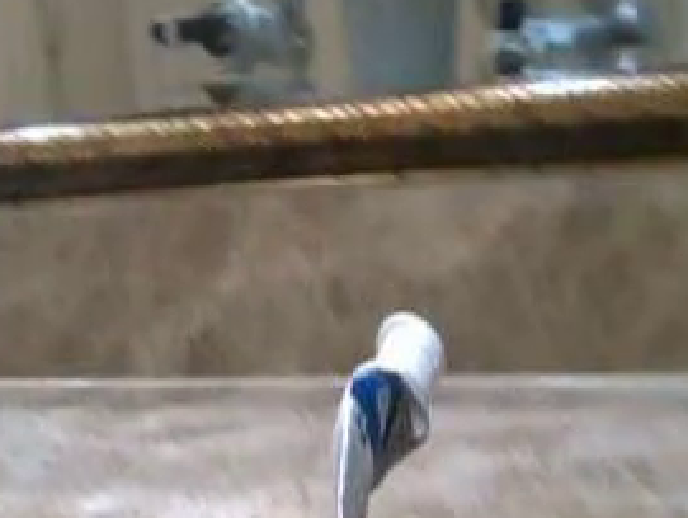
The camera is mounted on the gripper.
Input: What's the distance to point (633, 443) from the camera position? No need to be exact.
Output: It's about 57 cm away.
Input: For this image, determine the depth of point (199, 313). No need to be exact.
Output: Roughly 72 cm from the viewpoint.
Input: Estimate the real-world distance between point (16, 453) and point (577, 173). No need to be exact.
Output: Close to 47 cm.
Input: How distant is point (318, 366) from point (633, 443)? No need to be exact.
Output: Around 26 cm, point to point.
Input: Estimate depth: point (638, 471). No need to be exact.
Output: I'd say 54 cm.
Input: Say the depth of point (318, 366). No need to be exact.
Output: Point (318, 366) sits about 71 cm away.
